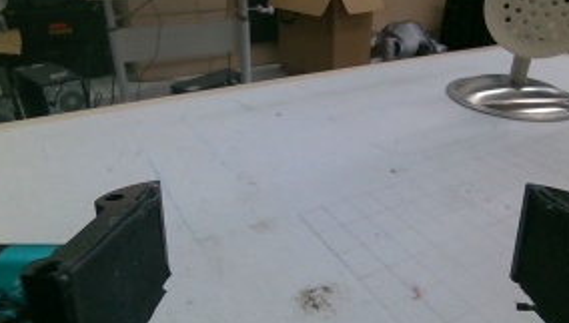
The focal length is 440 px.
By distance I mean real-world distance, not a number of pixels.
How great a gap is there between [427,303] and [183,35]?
2.012m

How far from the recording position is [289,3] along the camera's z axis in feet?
7.919

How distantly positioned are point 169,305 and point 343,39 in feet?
7.513

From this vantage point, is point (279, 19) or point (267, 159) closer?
point (267, 159)

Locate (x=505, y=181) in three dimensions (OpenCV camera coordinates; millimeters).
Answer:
(175, 16, 337)

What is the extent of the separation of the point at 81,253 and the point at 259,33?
279.3 cm

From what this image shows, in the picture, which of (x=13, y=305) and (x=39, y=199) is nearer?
(x=13, y=305)

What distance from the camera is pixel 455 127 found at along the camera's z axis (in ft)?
1.415

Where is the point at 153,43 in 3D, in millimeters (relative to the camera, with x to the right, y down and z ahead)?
(-589, -530, 2002)

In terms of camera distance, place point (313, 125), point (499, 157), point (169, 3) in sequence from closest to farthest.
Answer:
point (499, 157) → point (313, 125) → point (169, 3)

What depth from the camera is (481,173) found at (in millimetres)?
348

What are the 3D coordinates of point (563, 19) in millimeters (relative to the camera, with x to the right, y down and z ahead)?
(276, -141, 427)

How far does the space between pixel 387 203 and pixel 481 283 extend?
0.090 m

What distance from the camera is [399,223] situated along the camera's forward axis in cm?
28.8

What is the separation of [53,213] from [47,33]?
2.616 meters

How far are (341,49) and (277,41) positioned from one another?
1.807 feet

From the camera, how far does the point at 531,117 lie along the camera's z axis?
445mm

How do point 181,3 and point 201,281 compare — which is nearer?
point 201,281

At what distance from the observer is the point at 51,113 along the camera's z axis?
5.275 ft

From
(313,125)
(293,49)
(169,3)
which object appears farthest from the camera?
(293,49)

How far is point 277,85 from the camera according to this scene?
1.808 feet

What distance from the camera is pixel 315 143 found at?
0.399 metres

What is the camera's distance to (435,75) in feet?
1.917
